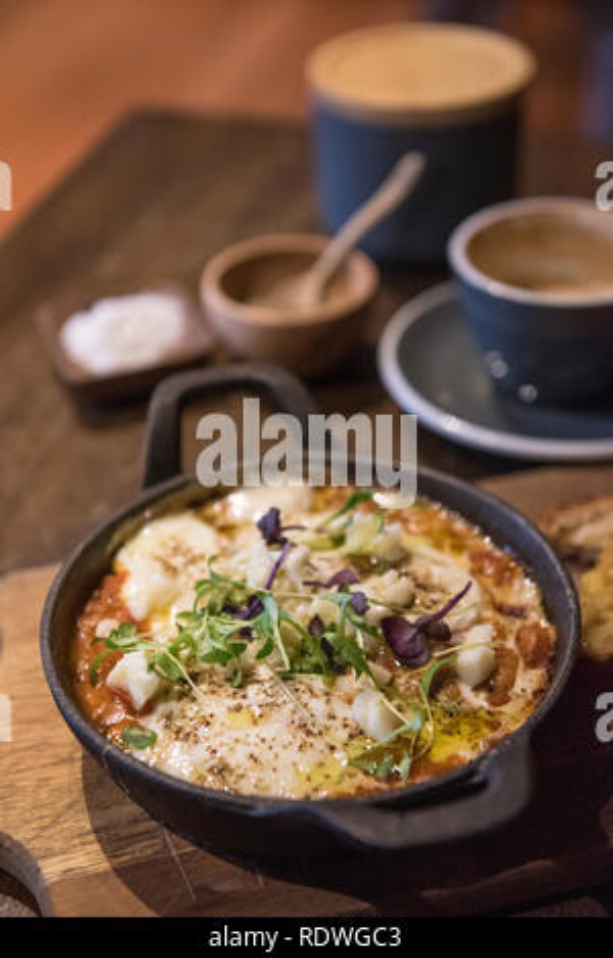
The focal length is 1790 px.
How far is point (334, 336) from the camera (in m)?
0.817
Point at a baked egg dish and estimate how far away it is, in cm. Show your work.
Location: (309, 642)
Edge pixels: (72, 650), (554, 638)
Size in the image = √((554 - 72)² + (650 - 638)²) = 482 px
Physical size ≈ 16.1 cm
Depth = focal length × physical size / size in the image = 1790 × 16.1 / 482 = 59.8 cm
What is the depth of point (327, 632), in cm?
59.6
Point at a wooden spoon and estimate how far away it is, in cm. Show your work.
Location: (348, 237)
Edge pixels: (283, 307), (423, 156)
Size in the image = √((423 - 283)² + (307 - 156)²) = 206 px
Physical size ≈ 10.0 cm
Depth = focal length × physical size / size in the image = 1790 × 10.0 / 206 = 86.9 cm
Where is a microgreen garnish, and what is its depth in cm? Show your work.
Location: (419, 632)
Edge pixels: (393, 650), (470, 585)
Size in the image = √((470 - 393)² + (650 - 585)²) = 101 px
Physical size ≈ 3.4 cm
Depth = focal length × physical size / size in the image = 1790 × 3.4 / 101 = 60.3 cm
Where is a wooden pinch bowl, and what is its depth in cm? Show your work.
Location: (285, 323)
Edge pixels: (201, 286), (364, 317)
Size in the image = √((364 - 201)² + (317 - 286)²) = 166 px
Physical size ≈ 7.6 cm
Depth = focal length × physical size / size in the image = 1790 × 7.6 / 166 = 82.0 cm
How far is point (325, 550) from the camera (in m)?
0.641
